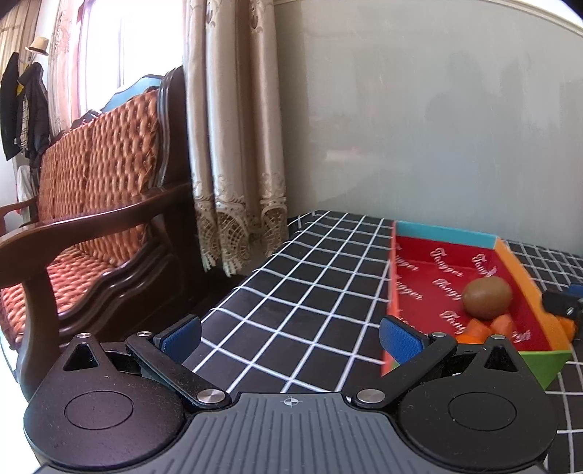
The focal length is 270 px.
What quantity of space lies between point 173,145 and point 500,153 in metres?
0.747

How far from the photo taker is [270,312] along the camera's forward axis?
287 millimetres

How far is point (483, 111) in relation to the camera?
0.391 meters

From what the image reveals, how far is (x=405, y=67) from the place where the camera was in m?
0.428

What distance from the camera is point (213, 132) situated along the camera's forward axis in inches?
19.56

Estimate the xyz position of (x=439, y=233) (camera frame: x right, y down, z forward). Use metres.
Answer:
(0.209, -0.025, 0.346)

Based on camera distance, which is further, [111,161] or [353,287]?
[111,161]

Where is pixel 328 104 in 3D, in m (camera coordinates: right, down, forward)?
(0.081, -0.323, 0.535)

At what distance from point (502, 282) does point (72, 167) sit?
4.566 feet

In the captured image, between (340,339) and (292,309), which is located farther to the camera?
(292,309)

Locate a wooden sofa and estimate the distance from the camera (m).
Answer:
(91,218), 0.405 m

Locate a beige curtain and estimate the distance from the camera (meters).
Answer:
(233, 146), 0.522 meters

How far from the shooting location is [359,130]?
0.531 meters

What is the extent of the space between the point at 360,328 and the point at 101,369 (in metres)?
0.238

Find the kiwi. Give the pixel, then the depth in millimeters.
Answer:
[487, 297], 227 millimeters

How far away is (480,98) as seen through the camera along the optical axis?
15.05 inches

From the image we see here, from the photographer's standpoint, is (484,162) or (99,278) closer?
(484,162)

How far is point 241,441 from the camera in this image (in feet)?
0.149

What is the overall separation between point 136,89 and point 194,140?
0.433 meters

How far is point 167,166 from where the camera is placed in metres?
0.603

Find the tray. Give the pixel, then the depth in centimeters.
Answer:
(444,232), 34.3 centimeters
